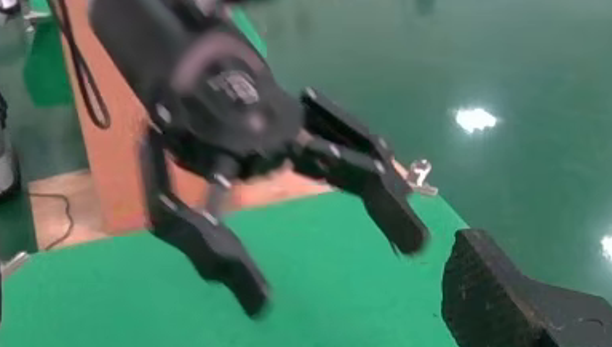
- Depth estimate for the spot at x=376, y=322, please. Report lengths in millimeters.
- About 694 millimeters
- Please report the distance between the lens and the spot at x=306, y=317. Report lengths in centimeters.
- About 69.2 centimeters
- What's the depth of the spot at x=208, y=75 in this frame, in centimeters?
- About 37.1 centimeters
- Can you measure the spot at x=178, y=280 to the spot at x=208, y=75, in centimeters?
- About 40.1 centimeters
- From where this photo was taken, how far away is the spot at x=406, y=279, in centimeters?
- About 75.5 centimeters
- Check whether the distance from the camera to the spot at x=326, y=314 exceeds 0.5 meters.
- Yes
